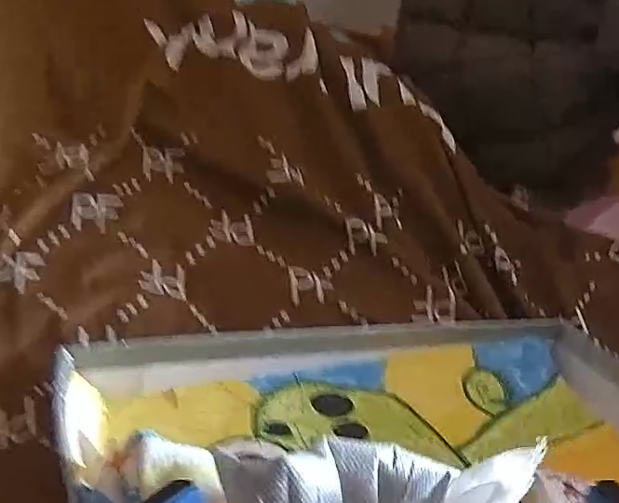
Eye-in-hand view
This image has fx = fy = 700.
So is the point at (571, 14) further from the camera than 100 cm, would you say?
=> No
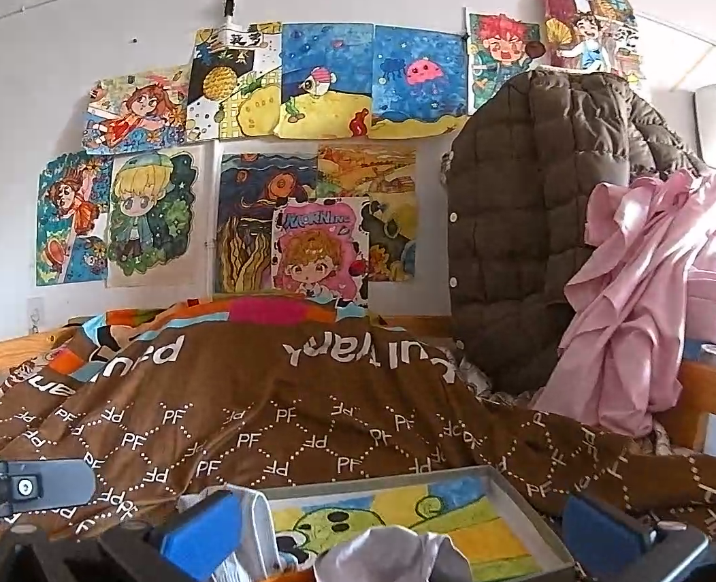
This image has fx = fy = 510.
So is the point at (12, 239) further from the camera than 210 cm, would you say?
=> No
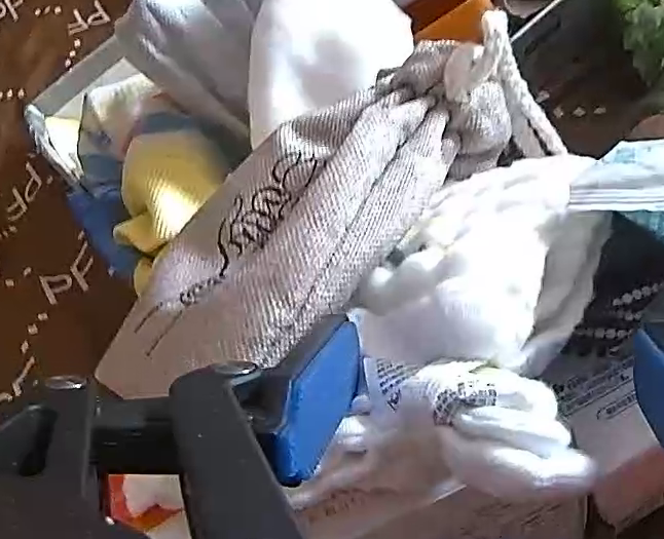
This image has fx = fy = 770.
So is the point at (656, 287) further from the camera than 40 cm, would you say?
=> No
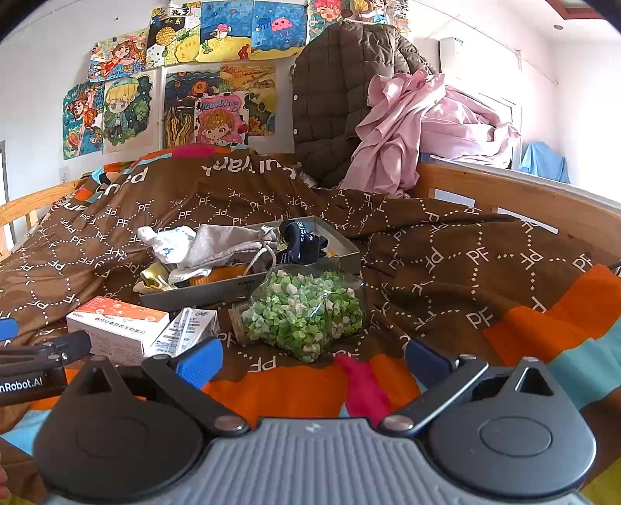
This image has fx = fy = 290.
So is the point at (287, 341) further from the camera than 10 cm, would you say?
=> Yes
